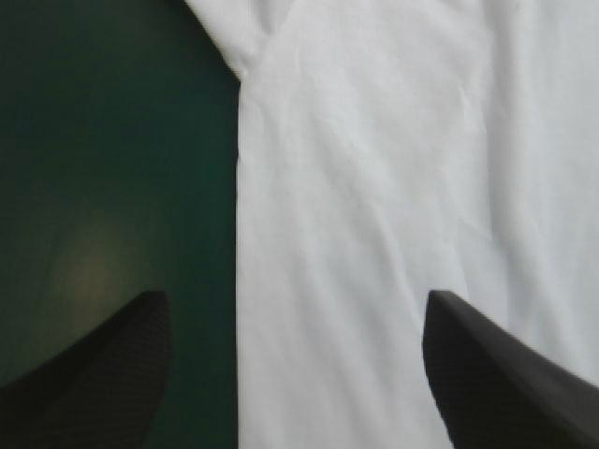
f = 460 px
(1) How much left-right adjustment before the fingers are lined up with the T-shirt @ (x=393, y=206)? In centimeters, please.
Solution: About 4.9 cm to the right, I think.
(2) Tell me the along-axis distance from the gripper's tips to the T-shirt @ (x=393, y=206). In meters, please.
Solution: 0.118 m or so.
